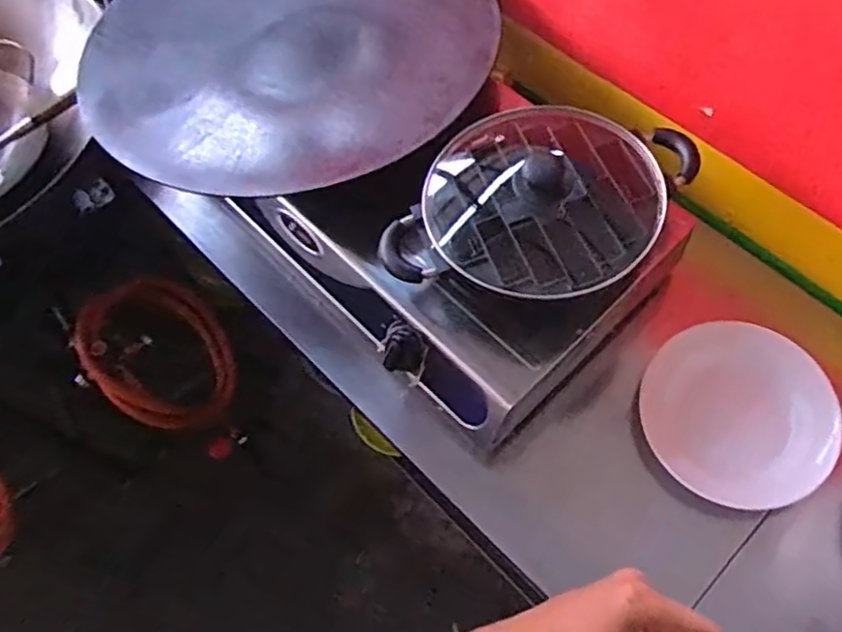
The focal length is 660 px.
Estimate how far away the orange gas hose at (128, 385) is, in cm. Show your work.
Edge pixels: (72, 350), (233, 350)
Physical size ≈ 28.5 cm
Size in pixels = 233 - 72 = 161 px
Distance from the camera = focal length · physical size / size in pixels = 660 · 28.5 / 161 = 116.8 cm
